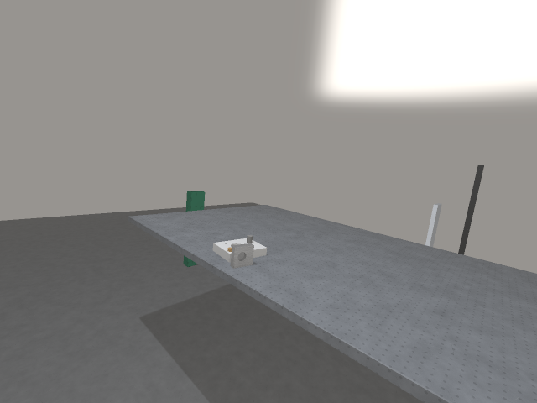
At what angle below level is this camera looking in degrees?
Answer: 9
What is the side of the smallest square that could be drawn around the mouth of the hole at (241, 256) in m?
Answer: 0.033
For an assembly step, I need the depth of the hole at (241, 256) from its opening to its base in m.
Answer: 0.012
